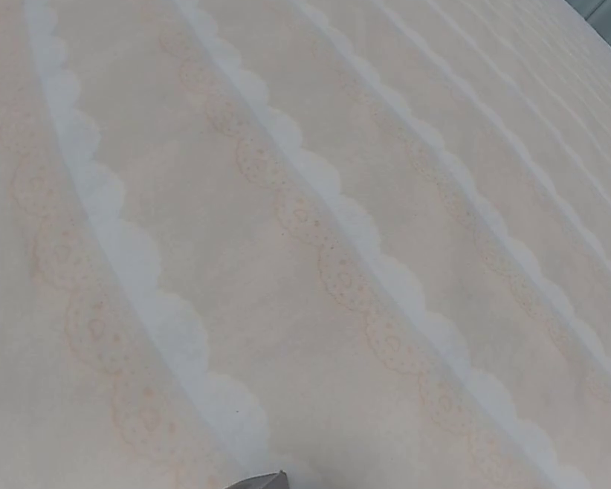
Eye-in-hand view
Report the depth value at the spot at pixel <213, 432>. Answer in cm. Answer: The spot at pixel <213, 432> is at a depth of 10.4 centimeters.
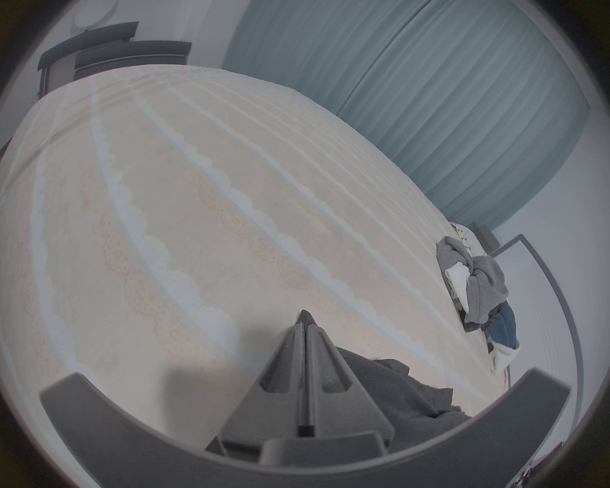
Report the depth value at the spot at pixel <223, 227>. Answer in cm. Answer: The spot at pixel <223, 227> is at a depth of 10.9 centimeters.
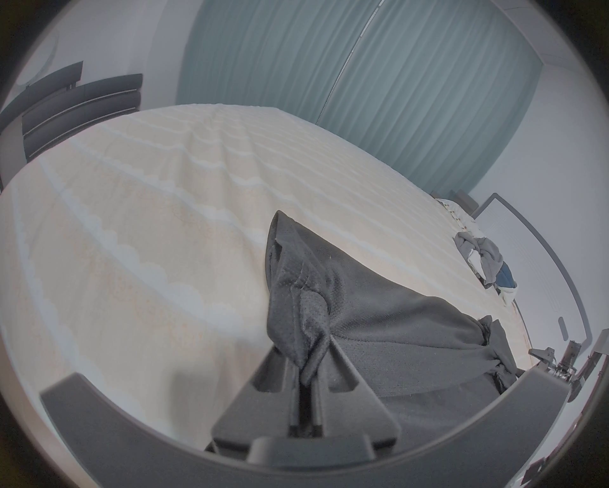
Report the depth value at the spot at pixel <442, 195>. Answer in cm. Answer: The spot at pixel <442, 195> is at a depth of 138.6 centimeters.
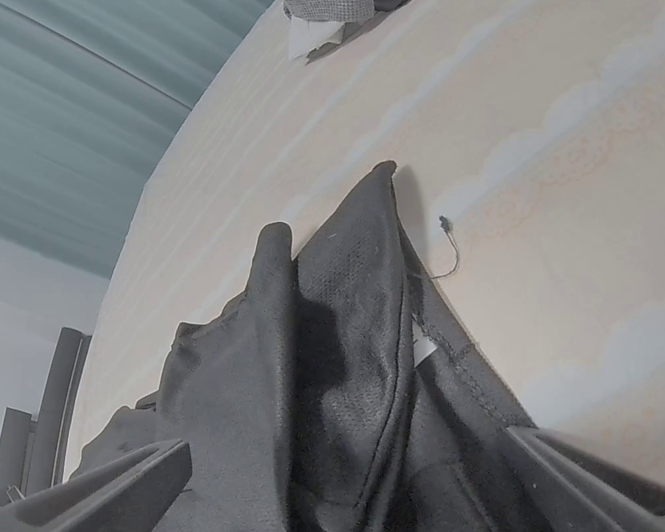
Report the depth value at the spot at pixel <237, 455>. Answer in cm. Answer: The spot at pixel <237, 455> is at a depth of 12.4 centimeters.
